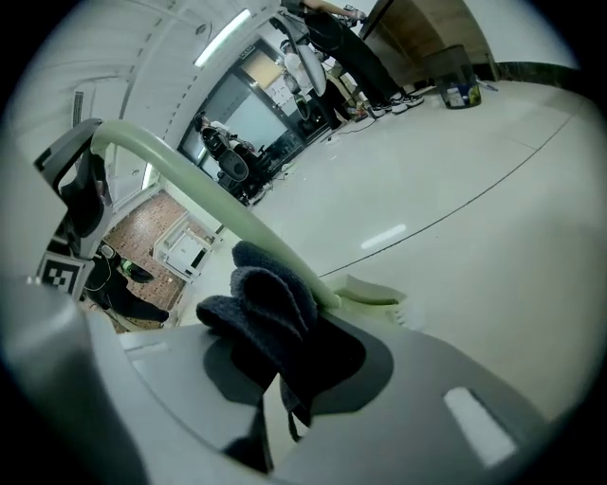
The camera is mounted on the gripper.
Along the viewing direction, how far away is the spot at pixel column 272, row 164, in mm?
about 3251 mm
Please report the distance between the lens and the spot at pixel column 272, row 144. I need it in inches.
about 116 in
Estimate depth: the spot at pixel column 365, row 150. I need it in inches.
about 23 in
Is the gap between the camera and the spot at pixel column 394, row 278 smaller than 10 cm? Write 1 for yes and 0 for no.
0
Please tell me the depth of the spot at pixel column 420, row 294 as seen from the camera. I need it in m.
about 0.15 m
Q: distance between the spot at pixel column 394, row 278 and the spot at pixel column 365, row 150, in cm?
about 64 cm
